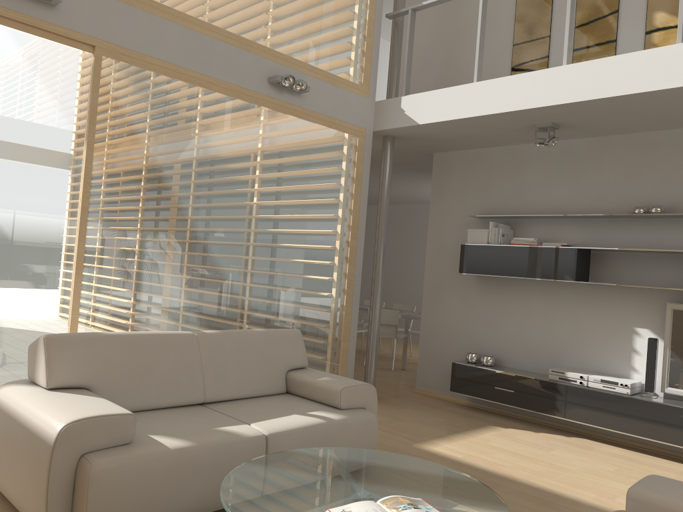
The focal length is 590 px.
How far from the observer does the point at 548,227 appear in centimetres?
569

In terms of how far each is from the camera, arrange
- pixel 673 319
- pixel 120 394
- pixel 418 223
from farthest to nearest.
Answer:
pixel 418 223, pixel 673 319, pixel 120 394

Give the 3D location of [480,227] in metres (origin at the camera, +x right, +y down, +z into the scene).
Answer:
(1.46, -0.31, 6.22)

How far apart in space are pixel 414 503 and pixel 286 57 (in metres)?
3.91

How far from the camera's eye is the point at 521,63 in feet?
19.7

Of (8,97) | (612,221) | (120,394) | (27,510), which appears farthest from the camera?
(612,221)

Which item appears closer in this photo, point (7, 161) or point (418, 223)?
point (7, 161)

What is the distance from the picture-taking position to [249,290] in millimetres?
4906

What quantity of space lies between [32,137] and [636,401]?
15.8 ft

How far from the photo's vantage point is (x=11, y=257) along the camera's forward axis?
3644 mm

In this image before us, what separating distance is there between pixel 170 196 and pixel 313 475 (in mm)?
2496

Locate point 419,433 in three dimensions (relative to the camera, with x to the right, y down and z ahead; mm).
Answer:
(647, 1467, 4881)

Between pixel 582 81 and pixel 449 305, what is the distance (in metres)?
2.79

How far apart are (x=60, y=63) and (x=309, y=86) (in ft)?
7.01

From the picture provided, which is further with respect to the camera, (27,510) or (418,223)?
(418,223)

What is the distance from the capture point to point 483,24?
519 centimetres

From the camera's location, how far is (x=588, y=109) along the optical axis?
15.2 feet

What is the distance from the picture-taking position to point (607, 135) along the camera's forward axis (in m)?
5.33

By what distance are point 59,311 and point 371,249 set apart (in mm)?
8891

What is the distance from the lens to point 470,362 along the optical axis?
5.99m

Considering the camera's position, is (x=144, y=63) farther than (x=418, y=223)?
No

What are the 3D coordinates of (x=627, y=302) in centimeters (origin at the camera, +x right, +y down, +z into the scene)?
(249, 40, 514)

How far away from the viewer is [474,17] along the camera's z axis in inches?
255
